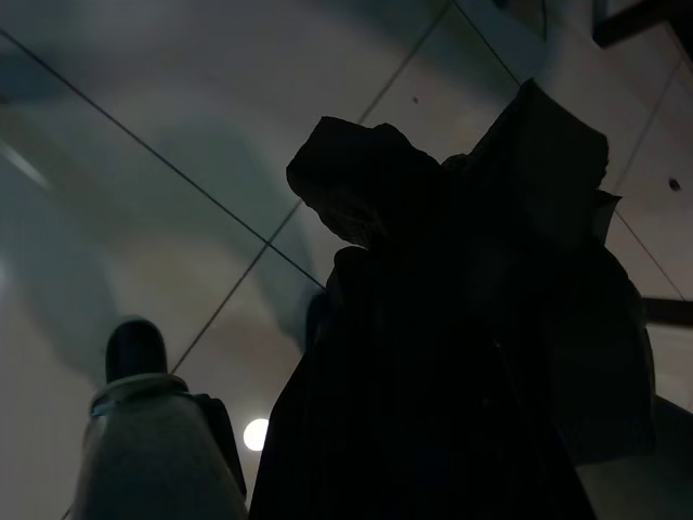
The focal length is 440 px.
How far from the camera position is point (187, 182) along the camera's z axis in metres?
0.576

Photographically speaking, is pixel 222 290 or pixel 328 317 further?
pixel 222 290

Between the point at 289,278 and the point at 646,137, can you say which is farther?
the point at 646,137

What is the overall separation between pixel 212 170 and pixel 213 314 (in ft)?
0.626

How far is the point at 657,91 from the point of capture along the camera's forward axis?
1080mm

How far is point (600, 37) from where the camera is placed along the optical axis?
3.169ft

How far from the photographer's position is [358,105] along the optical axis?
2.207ft

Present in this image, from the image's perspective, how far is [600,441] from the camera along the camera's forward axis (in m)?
0.089

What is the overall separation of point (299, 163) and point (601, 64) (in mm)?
1104

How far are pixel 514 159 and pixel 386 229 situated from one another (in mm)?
34

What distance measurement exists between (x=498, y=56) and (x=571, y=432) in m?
0.879

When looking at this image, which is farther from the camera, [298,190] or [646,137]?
[646,137]

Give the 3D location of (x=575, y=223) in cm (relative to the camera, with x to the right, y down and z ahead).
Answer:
(5.3, -0.8, 10.4)

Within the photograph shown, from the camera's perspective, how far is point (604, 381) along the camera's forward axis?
0.306 ft

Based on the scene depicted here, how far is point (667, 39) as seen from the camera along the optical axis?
110.8cm

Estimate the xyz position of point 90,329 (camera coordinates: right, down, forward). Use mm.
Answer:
(-312, 87, 527)

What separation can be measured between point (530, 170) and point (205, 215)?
0.535 meters

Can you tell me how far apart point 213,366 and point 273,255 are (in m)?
0.167

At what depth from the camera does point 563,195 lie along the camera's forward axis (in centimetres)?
10.5

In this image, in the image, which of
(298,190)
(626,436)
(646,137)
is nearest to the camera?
(626,436)

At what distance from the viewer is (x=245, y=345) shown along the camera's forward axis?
0.594 m

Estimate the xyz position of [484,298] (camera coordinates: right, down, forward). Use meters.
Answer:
(0.029, 0.009, 0.095)

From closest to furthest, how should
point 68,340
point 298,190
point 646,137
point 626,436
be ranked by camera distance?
point 626,436 → point 298,190 → point 68,340 → point 646,137
